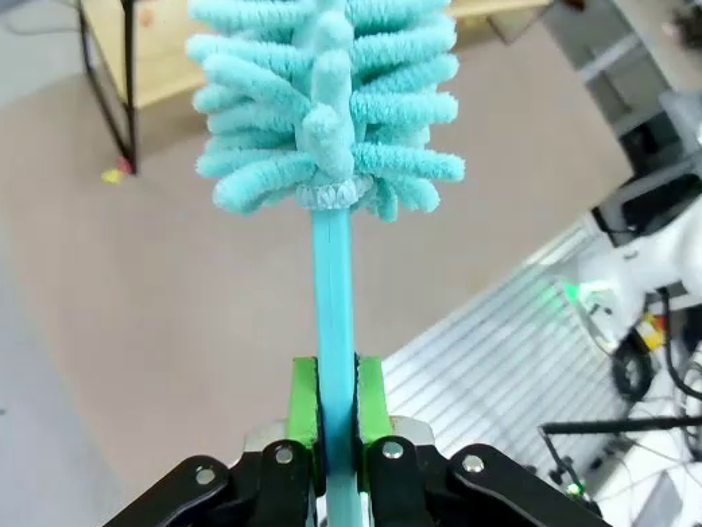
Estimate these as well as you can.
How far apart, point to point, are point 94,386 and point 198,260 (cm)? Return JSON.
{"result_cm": 21.2}
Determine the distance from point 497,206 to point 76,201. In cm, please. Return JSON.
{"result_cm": 67.4}
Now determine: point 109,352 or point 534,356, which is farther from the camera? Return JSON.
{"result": "point 534,356"}
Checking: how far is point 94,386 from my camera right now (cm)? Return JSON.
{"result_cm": 53.4}
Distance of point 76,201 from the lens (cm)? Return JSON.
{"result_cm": 57.7}
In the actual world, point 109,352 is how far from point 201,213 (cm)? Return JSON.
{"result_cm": 22.1}
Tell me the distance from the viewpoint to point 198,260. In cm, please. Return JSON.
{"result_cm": 62.3}
